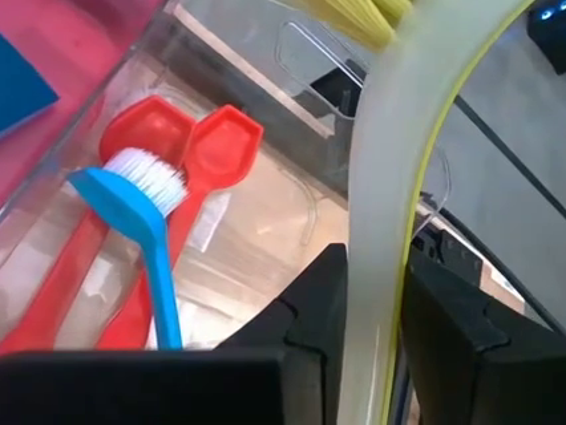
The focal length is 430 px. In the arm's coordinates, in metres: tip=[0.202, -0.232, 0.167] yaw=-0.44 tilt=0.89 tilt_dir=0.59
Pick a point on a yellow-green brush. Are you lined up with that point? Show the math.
Yellow-green brush: at (372, 186)
Where the gripper would land if lowered vertically: (191, 309)
Gap right in the picture ≈ -0.017 m, after correcting for the viewing angle (in raw pixels, the point is right of the landing spot)
Gap up in the picture ≈ 0.010 m
Picture right, in the arm's axes = (cos(yaw), sin(yaw)) = (cos(-0.44), sin(-0.44)) = (0.905, -0.426)
Picture up, in the arm's axes = (-sin(yaw), cos(yaw)) = (0.426, 0.905)
Move = gap right × picture right + gap up × picture up = -0.017 × (0.905, -0.426) + 0.010 × (0.426, 0.905) = (-0.011, 0.016) m
New position = tip + move = (0.202, -0.232) + (-0.011, 0.016) = (0.191, -0.216) m
Distance to move = √((-0.011)² + 0.016²) = 0.019 m
Lined up (within 0.02 m)? 0.019 < 0.02, so yes
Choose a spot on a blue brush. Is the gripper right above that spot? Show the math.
Blue brush: at (144, 234)
Where the gripper would land if lowered vertically: (191, 309)
Gap right in the picture ≈ -0.035 m
Gap up in the picture ≈ 0.032 m
Picture right, in the arm's axes = (cos(yaw), sin(yaw)) = (cos(-0.44), sin(-0.44)) = (0.905, -0.426)
Picture up, in the arm's axes = (-sin(yaw), cos(yaw)) = (0.426, 0.905)
Move = gap right × picture right + gap up × picture up = -0.035 × (0.905, -0.426) + 0.032 × (0.426, 0.905) = (-0.018, 0.044) m
New position = tip + move = (0.202, -0.232) + (-0.018, 0.044) = (0.184, -0.188) m
Distance to move = √((-0.018)² + 0.044²) = 0.048 m
Lined up (within 0.02 m)? 0.048 ≥ 0.02, so no
